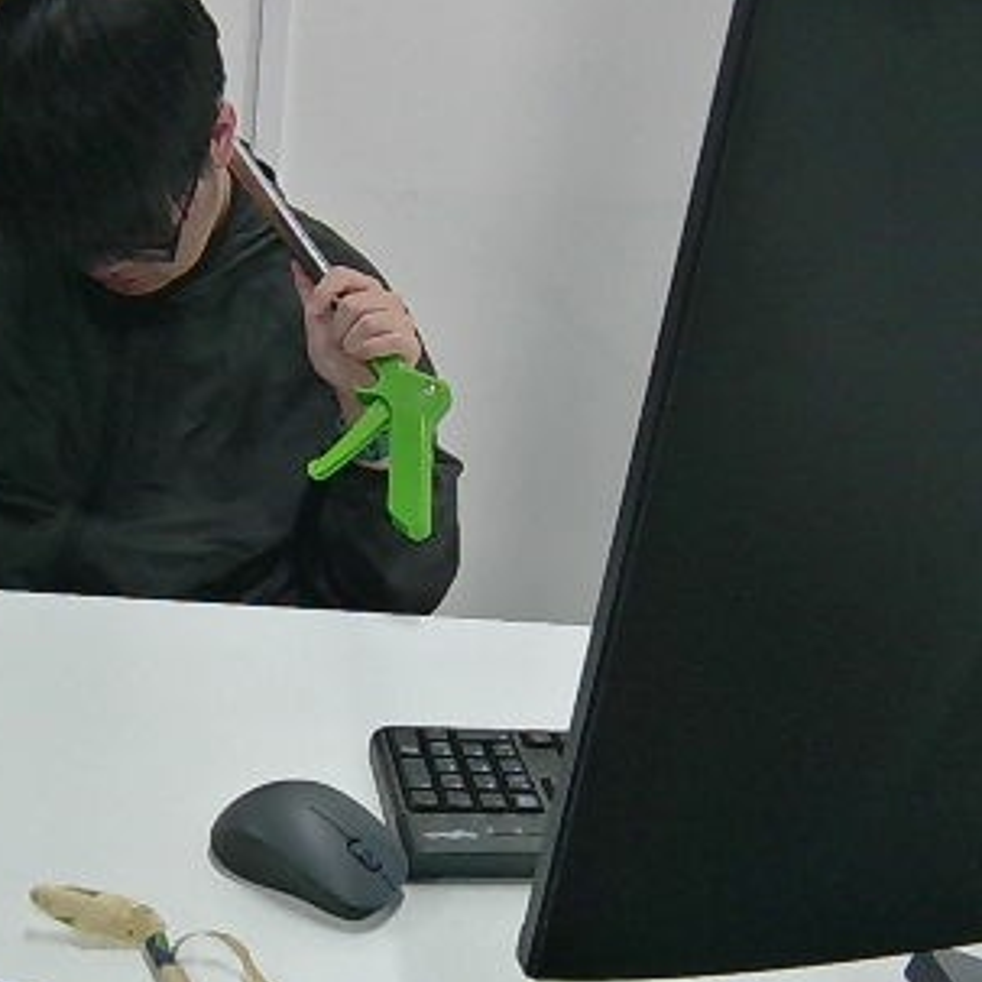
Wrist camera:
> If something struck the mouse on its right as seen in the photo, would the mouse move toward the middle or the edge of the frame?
the edge
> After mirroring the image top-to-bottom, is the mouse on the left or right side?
left
